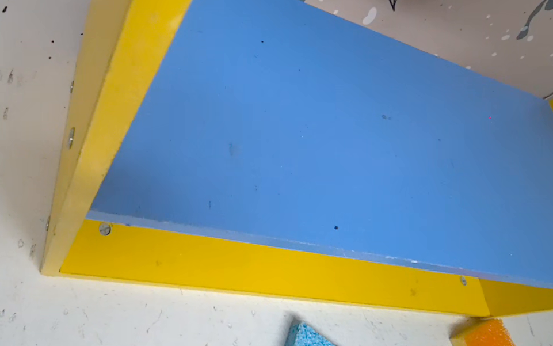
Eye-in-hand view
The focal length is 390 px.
<question>What's the depth to the surface at (x=141, y=86)?
A. 10 centimetres
B. 5 centimetres
C. 21 centimetres
D. 2 centimetres</question>
<answer>A</answer>
<question>what is distance of the surface at (x=502, y=345) to the camera
A. 26 centimetres
B. 187 centimetres
C. 50 centimetres
D. 97 centimetres</question>
<answer>C</answer>
<question>The surface at (x=479, y=217) vs the surface at (x=338, y=173): is the first one farther from the camera?
A. Yes
B. No</question>
<answer>A</answer>
<question>Tell me how far into the scene the surface at (x=324, y=151) sits, measured from the camera.
A. 15 centimetres
B. 5 centimetres
C. 9 centimetres
D. 28 centimetres</question>
<answer>D</answer>
<question>How far does the camera sit from the surface at (x=170, y=324)?
A. 31 centimetres
B. 8 centimetres
C. 16 centimetres</question>
<answer>A</answer>
<question>What is the distance between the camera and the surface at (x=427, y=235)?
A. 50 centimetres
B. 30 centimetres</question>
<answer>B</answer>
<question>Straight-line distance, the surface at (x=141, y=86) to the surface at (x=427, y=235)?
A. 47 centimetres
B. 14 centimetres
C. 25 centimetres
D. 86 centimetres</question>
<answer>C</answer>
<question>What distance is there between the surface at (x=502, y=345) and the surface at (x=338, y=173)?
A. 17 centimetres
B. 35 centimetres</question>
<answer>B</answer>
